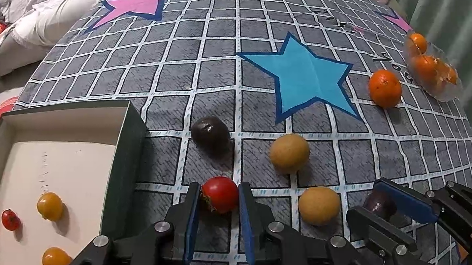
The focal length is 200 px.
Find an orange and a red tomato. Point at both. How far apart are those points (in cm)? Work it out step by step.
Orange: at (385, 86), depth ≈ 14.1 cm
Red tomato: at (220, 190), depth ≈ 11.2 cm
Difference across the image ≈ 17.4 cm
Depth difference = 14.1 − 11.2 = 2.9 cm
Straight-line distance = √(difference across the image² + depth difference²) = √(17.4² + 2.9²) = 17.6 cm
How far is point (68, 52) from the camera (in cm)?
23.4
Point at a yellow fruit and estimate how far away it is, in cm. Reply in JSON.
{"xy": [51, 208], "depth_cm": 10.5}
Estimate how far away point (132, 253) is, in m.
0.067
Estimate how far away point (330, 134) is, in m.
0.146
